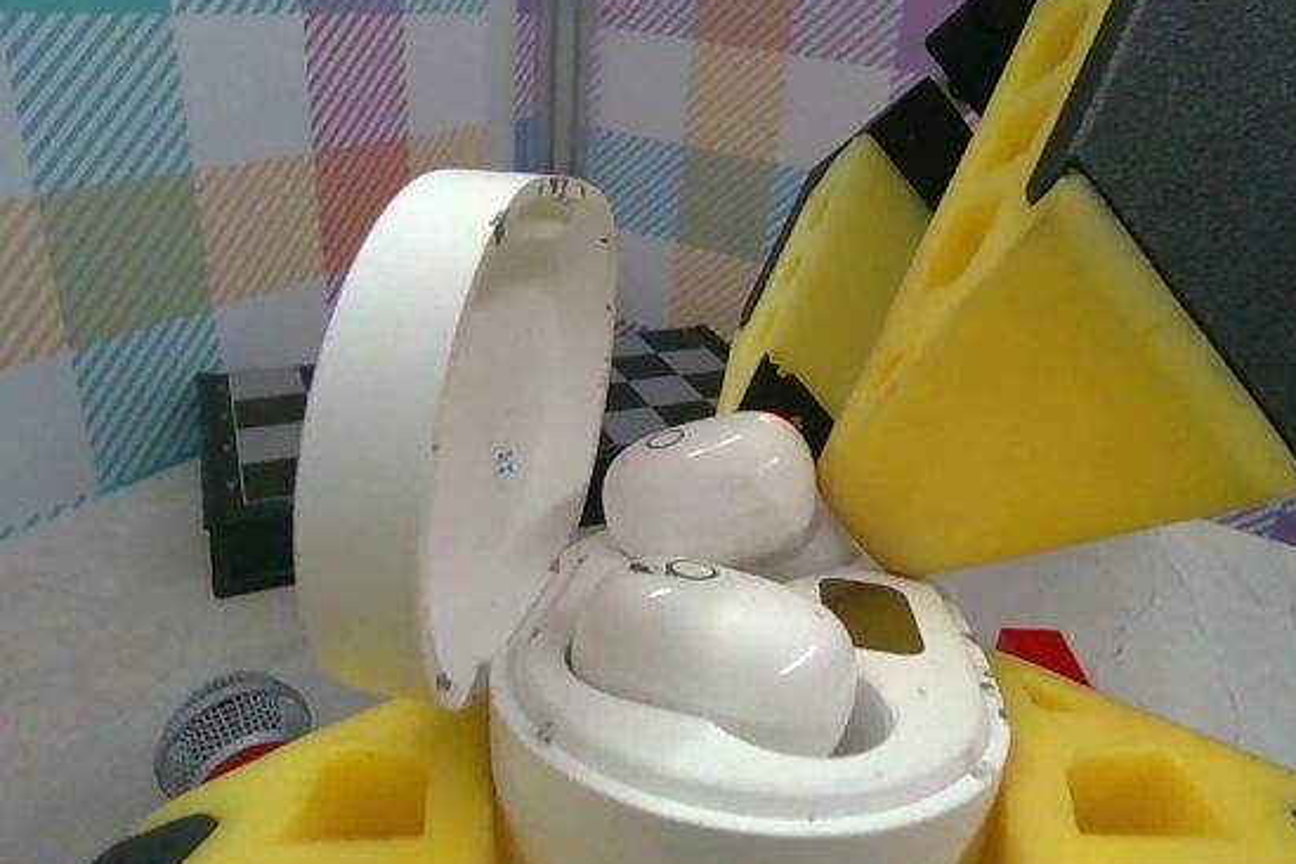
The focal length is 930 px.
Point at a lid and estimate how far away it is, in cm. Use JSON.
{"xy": [428, 541], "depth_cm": 5.8}
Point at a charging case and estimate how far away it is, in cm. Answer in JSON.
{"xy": [742, 851], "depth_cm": 5.3}
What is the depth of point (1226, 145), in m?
0.08
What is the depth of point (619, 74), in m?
0.81
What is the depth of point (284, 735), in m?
0.33
